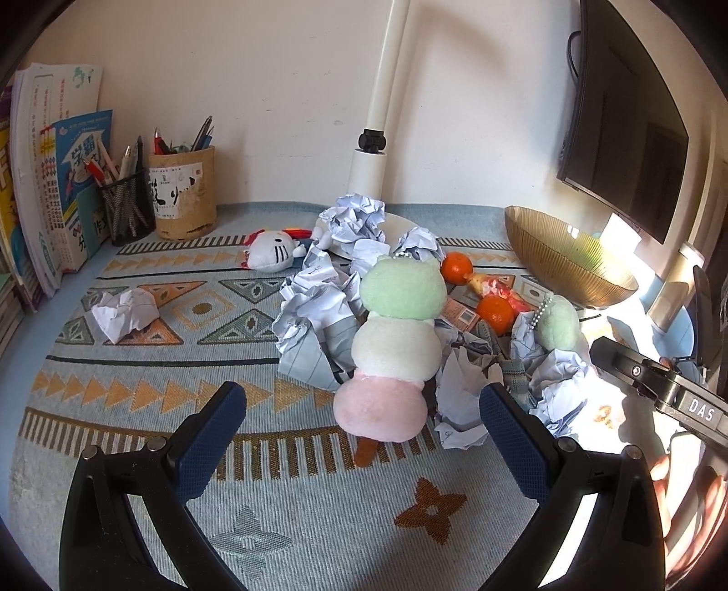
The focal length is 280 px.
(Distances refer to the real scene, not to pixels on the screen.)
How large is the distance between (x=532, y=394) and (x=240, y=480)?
0.194 m

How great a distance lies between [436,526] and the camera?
0.374 feet

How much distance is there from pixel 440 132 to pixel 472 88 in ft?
0.360

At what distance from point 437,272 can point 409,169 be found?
13.13 inches

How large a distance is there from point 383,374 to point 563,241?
526 mm

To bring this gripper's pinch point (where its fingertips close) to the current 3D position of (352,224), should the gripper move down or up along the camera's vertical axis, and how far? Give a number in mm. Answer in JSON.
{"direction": "up", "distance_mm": 108}

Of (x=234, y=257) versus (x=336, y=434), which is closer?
(x=336, y=434)

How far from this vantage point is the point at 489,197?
49.3 centimetres

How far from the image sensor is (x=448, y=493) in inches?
5.16

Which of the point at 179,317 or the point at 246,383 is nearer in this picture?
the point at 246,383

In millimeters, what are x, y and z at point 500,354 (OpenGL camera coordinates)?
(97, -36, -175)

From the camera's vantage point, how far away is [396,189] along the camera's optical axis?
0.448 meters

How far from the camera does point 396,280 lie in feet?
0.540

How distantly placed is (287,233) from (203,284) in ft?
0.342

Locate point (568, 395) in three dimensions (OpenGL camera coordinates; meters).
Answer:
(0.133, -0.059, -0.136)

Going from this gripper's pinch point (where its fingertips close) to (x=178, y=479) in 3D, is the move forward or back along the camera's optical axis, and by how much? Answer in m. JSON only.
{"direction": "back", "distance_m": 0.078}

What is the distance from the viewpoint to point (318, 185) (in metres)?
0.413

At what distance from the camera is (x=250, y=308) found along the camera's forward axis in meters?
0.236

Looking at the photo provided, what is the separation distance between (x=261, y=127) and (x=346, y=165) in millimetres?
146

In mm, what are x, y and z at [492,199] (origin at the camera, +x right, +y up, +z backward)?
(267, 212, -496)

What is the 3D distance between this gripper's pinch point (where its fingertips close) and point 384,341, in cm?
3.2

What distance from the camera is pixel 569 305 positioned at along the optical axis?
0.170 m

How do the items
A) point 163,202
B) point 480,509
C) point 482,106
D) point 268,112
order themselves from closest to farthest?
point 480,509, point 163,202, point 268,112, point 482,106

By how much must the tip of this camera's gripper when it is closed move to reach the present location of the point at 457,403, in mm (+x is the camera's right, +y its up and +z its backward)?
(54, -20, -9)

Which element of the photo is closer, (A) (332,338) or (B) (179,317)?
(A) (332,338)

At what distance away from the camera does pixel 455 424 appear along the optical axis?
0.142 m

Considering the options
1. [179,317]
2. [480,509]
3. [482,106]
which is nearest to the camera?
[480,509]
